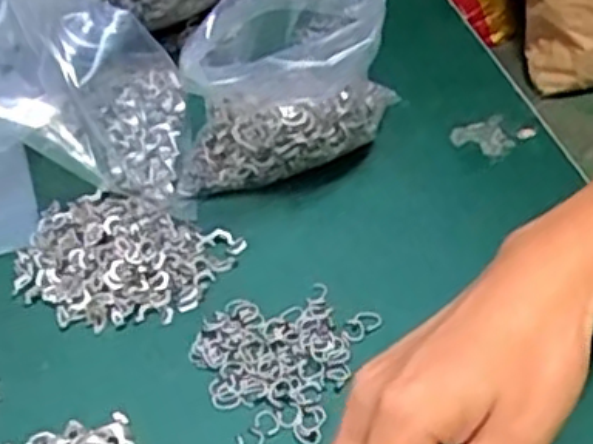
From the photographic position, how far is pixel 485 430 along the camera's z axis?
269 millimetres

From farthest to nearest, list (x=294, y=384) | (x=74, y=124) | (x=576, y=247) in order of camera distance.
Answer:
(x=74, y=124)
(x=294, y=384)
(x=576, y=247)

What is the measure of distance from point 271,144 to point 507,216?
126 mm

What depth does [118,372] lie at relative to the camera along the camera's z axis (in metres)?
0.394

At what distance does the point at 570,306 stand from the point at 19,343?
10.20 inches

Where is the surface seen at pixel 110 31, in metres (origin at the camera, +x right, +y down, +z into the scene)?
(-0.108, -0.111, 0.507)

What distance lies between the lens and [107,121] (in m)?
0.520

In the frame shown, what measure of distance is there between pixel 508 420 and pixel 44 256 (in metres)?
0.268

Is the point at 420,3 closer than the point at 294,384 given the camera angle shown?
No

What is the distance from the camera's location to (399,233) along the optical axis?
0.433 meters

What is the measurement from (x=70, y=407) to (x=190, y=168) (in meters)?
0.147

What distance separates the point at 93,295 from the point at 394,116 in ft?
0.655

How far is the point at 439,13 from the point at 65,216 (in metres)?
0.281

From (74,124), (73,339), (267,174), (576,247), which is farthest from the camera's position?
(74,124)

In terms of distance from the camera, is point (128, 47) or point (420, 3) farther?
point (420, 3)

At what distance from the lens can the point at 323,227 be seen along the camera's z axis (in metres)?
0.444

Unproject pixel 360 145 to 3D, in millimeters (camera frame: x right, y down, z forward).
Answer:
(35, -41, 468)

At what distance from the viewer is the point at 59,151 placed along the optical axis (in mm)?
478

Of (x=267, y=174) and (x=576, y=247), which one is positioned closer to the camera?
(x=576, y=247)

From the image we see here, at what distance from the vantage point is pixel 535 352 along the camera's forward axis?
27.8 centimetres

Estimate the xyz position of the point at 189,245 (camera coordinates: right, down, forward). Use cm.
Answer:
(-5.4, 1.2, 44.1)

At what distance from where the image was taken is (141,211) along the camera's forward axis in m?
0.456

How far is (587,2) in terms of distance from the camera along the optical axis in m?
1.598
